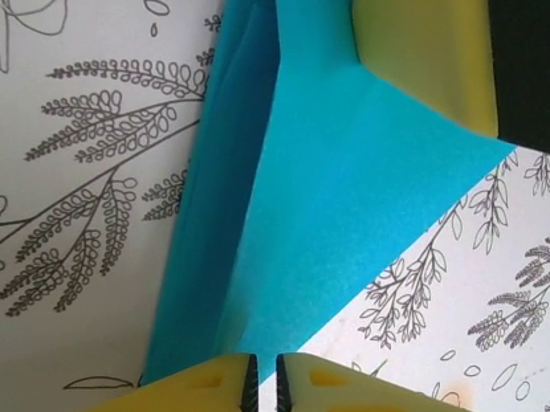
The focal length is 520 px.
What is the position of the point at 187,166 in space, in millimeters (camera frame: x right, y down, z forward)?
(-16, -7, 95)

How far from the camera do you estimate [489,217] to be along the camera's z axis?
0.14 m

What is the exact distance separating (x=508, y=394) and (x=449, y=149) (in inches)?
3.11

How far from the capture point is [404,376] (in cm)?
13.2

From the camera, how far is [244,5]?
93mm

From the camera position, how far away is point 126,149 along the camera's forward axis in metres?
0.09

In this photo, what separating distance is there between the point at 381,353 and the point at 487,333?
39 millimetres

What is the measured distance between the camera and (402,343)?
130mm

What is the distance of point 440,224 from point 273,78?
5.9 centimetres

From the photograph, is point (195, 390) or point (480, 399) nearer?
point (195, 390)

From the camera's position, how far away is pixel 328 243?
4.45 inches

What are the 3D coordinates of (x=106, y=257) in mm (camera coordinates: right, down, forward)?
(-29, 9, 90)

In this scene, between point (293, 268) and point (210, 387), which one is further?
point (293, 268)

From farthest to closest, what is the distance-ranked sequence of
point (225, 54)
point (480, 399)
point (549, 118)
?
point (480, 399), point (225, 54), point (549, 118)

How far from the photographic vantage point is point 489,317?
0.14 metres

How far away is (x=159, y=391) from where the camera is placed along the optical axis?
75 mm

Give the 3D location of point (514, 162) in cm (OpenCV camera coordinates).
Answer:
(6.5, -1.2, 14.1)

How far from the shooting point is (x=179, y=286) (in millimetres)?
97

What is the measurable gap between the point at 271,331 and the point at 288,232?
21 millimetres

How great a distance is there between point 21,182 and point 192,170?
0.03 metres

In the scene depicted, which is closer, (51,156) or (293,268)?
(51,156)

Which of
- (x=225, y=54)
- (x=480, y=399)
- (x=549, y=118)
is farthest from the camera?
(x=480, y=399)
